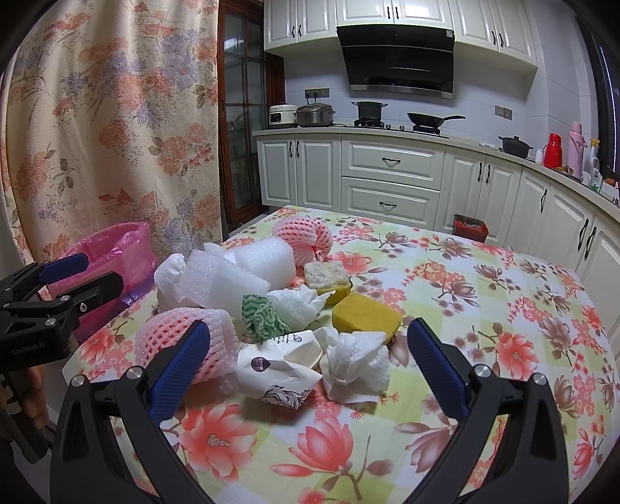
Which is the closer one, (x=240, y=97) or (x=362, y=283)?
(x=362, y=283)

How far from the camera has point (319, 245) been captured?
359mm

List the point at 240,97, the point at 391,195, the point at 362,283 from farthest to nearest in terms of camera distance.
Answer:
the point at 240,97, the point at 391,195, the point at 362,283

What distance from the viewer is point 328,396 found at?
0.189 metres

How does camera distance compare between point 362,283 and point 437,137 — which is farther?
point 437,137

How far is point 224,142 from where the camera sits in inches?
67.49

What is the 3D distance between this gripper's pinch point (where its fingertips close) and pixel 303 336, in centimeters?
8.6

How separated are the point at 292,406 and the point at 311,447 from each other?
0.135 ft

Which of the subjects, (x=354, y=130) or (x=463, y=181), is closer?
(x=463, y=181)

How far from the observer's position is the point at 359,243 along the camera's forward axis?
1.421 ft

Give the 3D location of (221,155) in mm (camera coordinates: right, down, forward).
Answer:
(-724, -821, 1761)

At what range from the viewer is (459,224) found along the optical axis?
129.0cm

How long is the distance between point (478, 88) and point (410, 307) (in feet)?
7.097

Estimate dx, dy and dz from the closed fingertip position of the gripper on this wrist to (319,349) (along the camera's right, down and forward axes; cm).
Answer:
(0.9, 5.3, 8.3)

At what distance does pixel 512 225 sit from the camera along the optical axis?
1.198 metres

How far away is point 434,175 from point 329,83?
133.7 centimetres

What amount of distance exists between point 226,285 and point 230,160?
6.687 ft

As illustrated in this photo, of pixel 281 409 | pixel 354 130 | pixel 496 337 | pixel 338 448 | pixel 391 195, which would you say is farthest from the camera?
pixel 391 195

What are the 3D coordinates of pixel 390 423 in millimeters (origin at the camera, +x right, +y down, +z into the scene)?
(70, 145, 159)

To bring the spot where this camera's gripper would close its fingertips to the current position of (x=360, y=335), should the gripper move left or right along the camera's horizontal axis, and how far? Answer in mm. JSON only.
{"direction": "right", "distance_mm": 44}

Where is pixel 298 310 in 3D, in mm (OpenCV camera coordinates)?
(-10, 57, 241)

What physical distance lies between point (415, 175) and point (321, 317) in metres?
1.497

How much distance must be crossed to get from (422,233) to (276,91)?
7.452 feet

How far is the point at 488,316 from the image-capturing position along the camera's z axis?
249 mm

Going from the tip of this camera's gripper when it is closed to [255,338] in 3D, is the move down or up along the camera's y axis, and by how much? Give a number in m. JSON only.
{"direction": "down", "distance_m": 0.040}

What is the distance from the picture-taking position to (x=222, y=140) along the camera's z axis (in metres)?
1.691

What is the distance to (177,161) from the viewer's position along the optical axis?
552 mm
